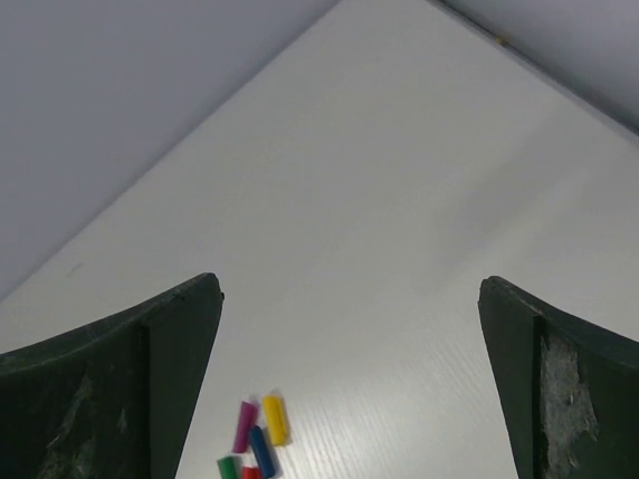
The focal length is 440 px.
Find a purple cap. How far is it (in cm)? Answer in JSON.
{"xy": [249, 410], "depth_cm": 38.3}
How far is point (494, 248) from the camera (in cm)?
34.8
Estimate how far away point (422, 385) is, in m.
0.329
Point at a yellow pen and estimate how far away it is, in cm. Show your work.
Pixel: (274, 410)
Endpoints: (271, 396), (282, 445)
Span in the image = sqrt((282 - 271)^2 + (445 - 396)^2) = 50 px
Real span ≈ 4.0 cm
Distance from the camera = focal length * real span / span in the image = 440 * 4.0 / 50 = 35.2 cm
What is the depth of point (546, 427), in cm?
9.4
